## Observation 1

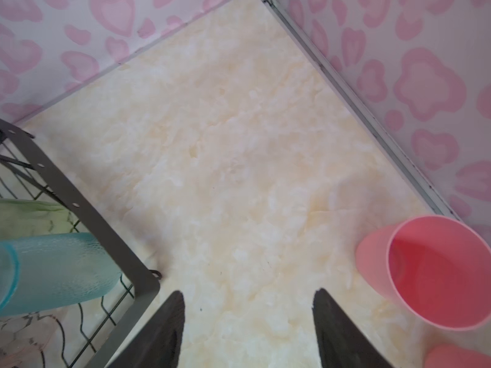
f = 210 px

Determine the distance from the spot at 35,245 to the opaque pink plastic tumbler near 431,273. Approx. 15.4 inches
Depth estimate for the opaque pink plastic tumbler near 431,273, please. Approx. 8.4 inches
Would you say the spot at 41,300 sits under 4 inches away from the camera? Nope
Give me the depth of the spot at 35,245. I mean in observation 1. Approx. 7.6 inches
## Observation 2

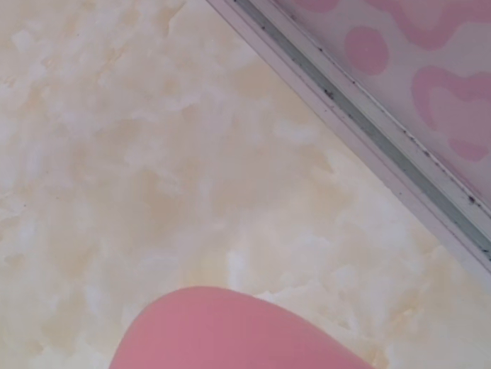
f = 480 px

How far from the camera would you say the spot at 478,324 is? Approx. 11.7 inches
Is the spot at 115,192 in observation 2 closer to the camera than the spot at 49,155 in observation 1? Yep
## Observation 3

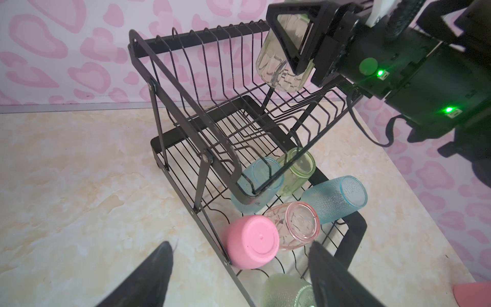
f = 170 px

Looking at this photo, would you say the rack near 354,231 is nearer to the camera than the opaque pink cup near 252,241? Nope
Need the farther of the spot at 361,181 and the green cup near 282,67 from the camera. The spot at 361,181
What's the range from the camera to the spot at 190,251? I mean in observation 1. Approx. 11.6 inches
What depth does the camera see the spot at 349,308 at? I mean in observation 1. Approx. 9.8 inches
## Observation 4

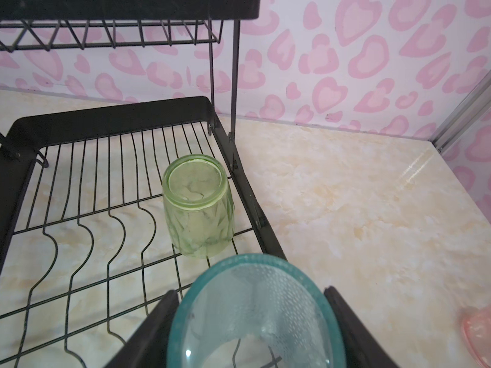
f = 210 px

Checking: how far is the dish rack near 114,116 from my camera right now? Approx. 13.5 inches
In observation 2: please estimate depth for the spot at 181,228 Approx. 11.4 inches
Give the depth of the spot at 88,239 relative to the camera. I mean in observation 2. Approx. 11.0 inches
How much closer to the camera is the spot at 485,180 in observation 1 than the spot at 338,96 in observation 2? 5.3 inches
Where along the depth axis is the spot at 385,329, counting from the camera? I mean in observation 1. Approx. 9.4 inches
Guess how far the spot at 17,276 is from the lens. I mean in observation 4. Approx. 9.3 inches
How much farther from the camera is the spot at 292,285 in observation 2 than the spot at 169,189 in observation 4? 3.8 inches
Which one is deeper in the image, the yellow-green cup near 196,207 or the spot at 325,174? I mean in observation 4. The spot at 325,174
